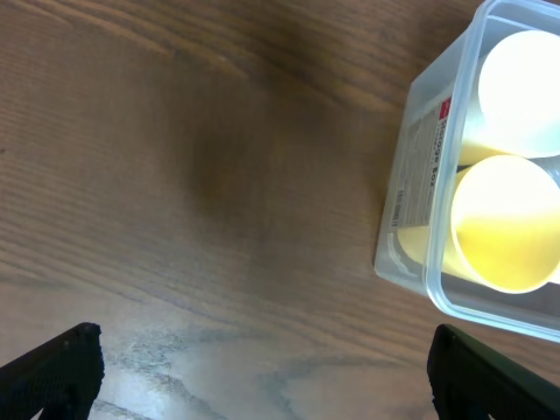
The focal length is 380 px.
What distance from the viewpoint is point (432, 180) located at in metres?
0.221

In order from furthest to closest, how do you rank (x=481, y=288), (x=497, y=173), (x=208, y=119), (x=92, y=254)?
(x=481, y=288)
(x=208, y=119)
(x=92, y=254)
(x=497, y=173)

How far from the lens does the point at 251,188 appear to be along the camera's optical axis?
0.928 ft

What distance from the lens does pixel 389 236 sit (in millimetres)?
279

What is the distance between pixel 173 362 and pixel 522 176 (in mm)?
255

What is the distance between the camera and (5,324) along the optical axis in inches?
9.62

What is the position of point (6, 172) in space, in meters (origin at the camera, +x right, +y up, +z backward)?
(-0.190, 0.026, -0.252)

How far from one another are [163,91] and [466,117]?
0.202 meters

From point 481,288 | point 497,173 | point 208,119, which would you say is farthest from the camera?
point 481,288

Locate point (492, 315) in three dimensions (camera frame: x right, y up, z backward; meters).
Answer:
(0.113, -0.056, -0.206)

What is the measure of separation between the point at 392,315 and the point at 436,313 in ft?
0.122

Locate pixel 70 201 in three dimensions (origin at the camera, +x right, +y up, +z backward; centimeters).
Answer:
(-14.7, 0.6, -25.8)

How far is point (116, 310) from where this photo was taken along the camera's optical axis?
25.8 centimetres

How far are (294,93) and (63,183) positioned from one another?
18.2 cm

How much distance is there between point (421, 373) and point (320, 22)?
28.7 centimetres

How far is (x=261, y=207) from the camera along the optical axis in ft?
0.929

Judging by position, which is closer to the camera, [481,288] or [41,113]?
[41,113]

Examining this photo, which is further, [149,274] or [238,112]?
[238,112]

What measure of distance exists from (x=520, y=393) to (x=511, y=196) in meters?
0.209

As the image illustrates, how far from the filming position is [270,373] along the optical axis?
0.275 m

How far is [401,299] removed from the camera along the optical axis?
29.8cm

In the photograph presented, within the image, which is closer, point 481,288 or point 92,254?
point 92,254

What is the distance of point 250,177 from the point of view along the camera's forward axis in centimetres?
28.3
